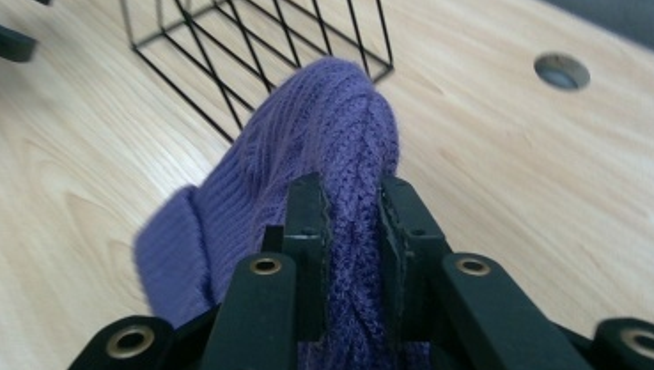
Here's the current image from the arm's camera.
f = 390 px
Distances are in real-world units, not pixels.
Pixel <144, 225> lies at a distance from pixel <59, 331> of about 7.9 centimeters.
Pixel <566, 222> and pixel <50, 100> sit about 42.4 centimeters from each other.
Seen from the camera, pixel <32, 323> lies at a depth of 22.7 centimeters.
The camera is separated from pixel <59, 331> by 22.6 centimeters.
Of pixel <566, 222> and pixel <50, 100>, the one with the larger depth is pixel <50, 100>.
